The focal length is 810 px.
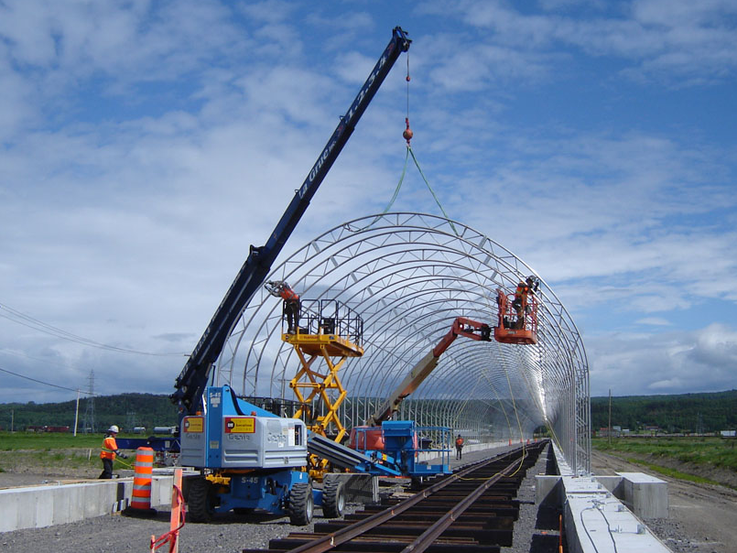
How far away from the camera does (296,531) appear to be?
14.4 meters

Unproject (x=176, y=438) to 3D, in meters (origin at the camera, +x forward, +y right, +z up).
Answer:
(23.73, -5.67, -4.77)

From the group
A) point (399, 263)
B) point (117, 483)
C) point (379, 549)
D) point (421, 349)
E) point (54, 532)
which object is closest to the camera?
point (379, 549)

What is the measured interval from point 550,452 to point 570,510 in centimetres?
4994

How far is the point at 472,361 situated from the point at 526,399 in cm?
2165

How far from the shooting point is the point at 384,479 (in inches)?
1072

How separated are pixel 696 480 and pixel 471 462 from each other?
38.4ft

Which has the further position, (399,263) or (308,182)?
(399,263)

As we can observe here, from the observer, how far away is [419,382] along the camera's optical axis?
2888 cm

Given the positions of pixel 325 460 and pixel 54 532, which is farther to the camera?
pixel 325 460

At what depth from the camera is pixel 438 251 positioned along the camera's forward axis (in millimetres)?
27122

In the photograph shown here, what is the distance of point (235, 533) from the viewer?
44.7 ft

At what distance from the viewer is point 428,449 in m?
24.1

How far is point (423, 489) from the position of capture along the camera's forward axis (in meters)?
22.1

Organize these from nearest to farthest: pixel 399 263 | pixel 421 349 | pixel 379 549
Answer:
1. pixel 379 549
2. pixel 399 263
3. pixel 421 349

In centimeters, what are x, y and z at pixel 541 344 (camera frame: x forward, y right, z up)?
(3786, 812, -322)

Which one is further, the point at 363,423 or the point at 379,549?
the point at 363,423

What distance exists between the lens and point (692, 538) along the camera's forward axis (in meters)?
15.6

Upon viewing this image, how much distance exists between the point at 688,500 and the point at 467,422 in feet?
174

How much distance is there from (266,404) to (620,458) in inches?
1839

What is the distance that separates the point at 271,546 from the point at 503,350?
132ft

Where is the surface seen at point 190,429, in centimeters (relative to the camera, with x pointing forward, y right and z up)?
(1498, -331, -286)

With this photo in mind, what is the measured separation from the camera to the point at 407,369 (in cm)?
4650
